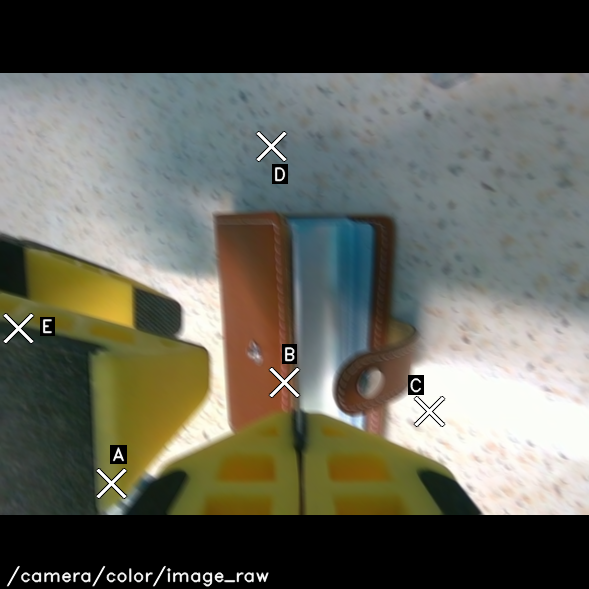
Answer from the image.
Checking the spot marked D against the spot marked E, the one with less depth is the spot marked E.
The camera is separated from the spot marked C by 147 millimetres.
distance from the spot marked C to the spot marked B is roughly 65 millimetres
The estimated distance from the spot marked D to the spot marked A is 137 millimetres.
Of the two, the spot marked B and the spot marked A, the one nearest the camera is the spot marked A.
